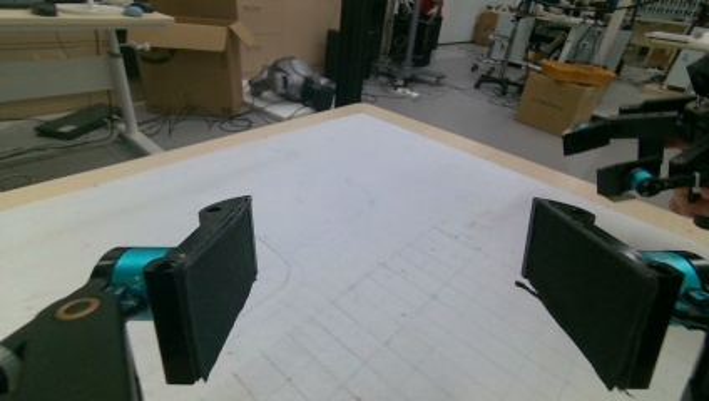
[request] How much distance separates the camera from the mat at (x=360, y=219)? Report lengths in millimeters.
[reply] 347 millimeters
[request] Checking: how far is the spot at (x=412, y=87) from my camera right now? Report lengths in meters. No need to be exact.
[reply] 3.29 meters
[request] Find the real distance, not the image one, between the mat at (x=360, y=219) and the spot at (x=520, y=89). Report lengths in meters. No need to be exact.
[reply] 3.65 meters
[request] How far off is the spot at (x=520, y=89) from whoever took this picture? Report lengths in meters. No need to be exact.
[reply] 3.45 meters
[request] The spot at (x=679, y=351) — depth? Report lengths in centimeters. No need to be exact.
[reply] 25 centimeters
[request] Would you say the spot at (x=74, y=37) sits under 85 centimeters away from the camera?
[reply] no
